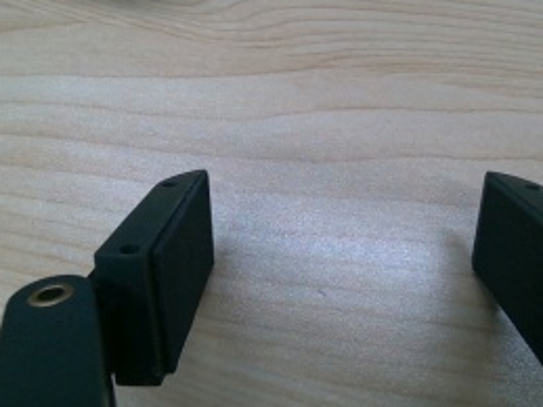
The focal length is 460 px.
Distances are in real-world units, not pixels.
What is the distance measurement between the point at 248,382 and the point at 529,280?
58mm

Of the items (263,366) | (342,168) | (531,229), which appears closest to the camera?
(531,229)

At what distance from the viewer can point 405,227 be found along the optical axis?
11.0 cm

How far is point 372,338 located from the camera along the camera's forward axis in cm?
9.8

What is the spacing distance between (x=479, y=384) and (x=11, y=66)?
15.2 centimetres

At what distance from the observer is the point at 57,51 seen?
0.466 ft

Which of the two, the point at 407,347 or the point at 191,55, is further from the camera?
the point at 191,55

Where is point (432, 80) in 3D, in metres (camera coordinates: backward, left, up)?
(-0.131, -0.048, 0.036)

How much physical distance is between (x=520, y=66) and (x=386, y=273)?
0.265 ft

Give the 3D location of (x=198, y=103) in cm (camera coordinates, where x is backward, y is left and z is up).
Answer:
(-13.0, 2.0, 2.8)

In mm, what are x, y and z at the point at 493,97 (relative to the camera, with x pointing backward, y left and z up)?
(-127, -65, 31)

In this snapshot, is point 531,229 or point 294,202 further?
point 294,202

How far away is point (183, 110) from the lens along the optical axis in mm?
130

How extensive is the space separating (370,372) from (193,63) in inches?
3.86

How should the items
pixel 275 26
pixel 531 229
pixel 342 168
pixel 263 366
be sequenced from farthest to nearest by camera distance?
pixel 275 26
pixel 342 168
pixel 263 366
pixel 531 229

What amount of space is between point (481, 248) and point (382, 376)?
0.034m

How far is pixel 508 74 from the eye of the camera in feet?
0.428

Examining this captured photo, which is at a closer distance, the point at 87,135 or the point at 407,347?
the point at 407,347

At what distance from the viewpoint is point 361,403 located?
93 millimetres

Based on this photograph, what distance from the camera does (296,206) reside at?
0.375 feet

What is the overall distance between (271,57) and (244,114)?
2.2cm

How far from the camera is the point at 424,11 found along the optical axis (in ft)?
0.471

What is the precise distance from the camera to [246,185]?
118 mm
